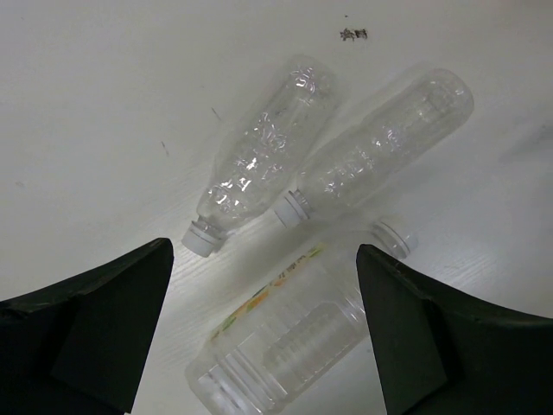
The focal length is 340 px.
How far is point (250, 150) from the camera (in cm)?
32.2
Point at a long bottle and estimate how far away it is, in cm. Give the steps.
Location: (354, 164)
Opposite edges: (355, 127), (389, 175)
Span in the image = √((389 − 355)² + (175 − 127)²) = 59 px
Actual span ≈ 6.3 cm
Distance from the camera = focal length × actual span ÷ span in the image = 340 × 6.3 ÷ 59 = 36.3 cm
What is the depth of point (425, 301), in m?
0.082
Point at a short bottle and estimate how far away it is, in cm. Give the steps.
Location: (304, 320)
Opposite edges: (274, 280), (341, 358)
Span in the image = √((341 − 274)² + (358 − 280)²) = 103 px
Actual span ≈ 8.5 cm
Distance from the camera = focal length × actual span ÷ span in the image = 340 × 8.5 ÷ 103 = 28.1 cm
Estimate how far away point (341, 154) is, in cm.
35.8
